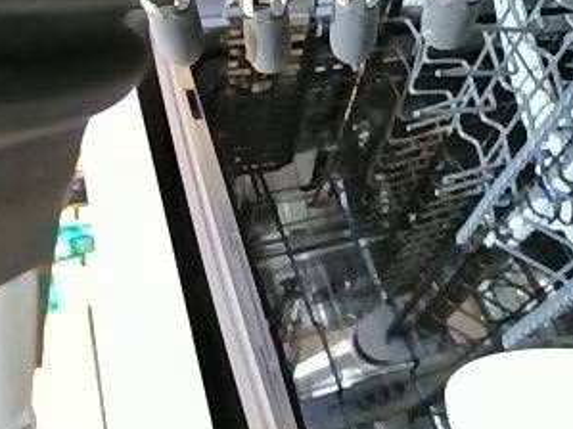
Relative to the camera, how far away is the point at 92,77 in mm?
57

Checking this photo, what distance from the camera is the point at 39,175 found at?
5.8 cm

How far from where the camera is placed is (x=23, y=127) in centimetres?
5.3

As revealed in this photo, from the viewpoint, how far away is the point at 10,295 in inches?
2.59

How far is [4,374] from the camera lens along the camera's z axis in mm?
73

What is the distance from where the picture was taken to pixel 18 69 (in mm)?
50

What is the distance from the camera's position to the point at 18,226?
6.0 cm

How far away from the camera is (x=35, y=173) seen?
58 mm

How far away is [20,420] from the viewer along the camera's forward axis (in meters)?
0.081
